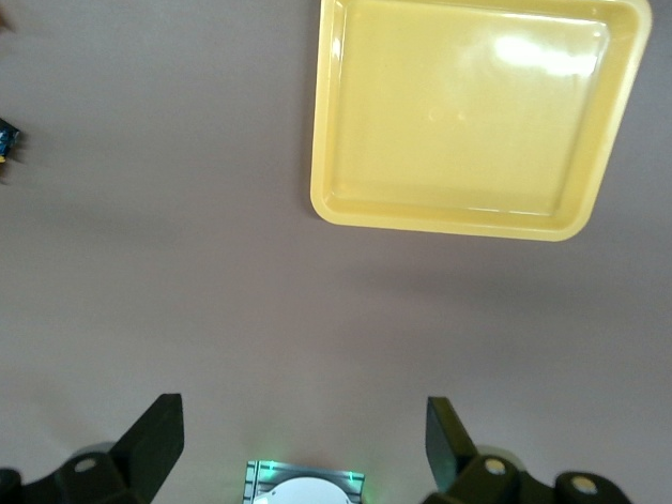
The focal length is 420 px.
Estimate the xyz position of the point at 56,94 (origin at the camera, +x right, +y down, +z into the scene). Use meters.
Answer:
(-0.320, -0.180, 0.470)

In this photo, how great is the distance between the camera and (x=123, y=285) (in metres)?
0.56

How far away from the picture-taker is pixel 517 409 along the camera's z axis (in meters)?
0.63

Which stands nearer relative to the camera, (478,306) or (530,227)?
(530,227)

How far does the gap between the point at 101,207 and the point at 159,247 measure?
86 mm

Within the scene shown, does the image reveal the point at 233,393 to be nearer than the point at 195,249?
No

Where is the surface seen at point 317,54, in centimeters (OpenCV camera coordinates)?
(-2.1, -21.7, 45.2)

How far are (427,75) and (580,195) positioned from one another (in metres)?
0.23

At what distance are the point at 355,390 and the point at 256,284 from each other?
0.728 ft

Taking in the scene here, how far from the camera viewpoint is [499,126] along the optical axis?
0.48 meters

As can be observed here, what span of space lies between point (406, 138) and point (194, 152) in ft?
0.82

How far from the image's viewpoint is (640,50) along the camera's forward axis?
1.388 ft

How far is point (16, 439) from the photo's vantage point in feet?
2.17

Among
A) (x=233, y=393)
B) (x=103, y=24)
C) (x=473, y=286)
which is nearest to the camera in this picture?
(x=103, y=24)

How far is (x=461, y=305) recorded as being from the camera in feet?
1.85

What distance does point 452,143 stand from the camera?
1.595 feet

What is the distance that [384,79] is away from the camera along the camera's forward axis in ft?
1.51

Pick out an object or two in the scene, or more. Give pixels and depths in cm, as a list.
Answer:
- yellow tray (478,112): 47.3 cm
